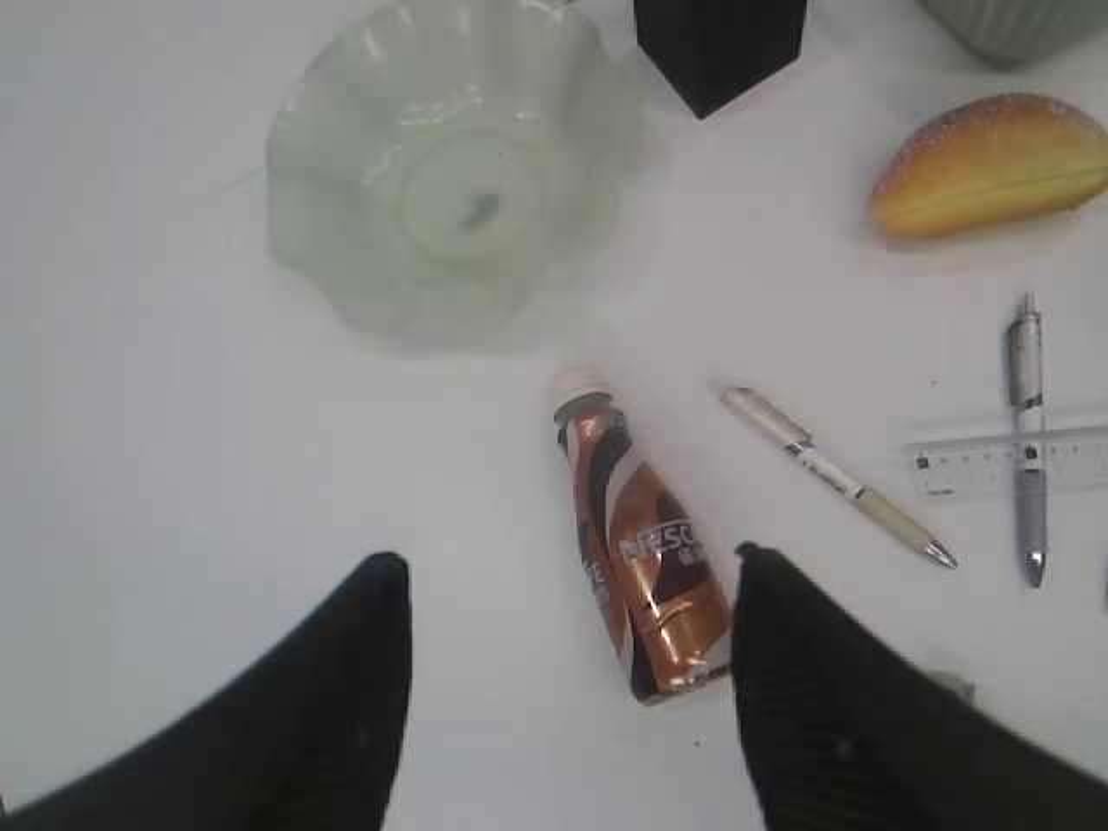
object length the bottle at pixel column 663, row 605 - 6.5 inches
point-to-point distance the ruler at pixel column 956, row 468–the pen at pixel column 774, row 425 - 3.5 inches
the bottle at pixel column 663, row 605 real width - 2.1 inches
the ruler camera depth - 16.9 inches
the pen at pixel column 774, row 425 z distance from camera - 17.5 inches
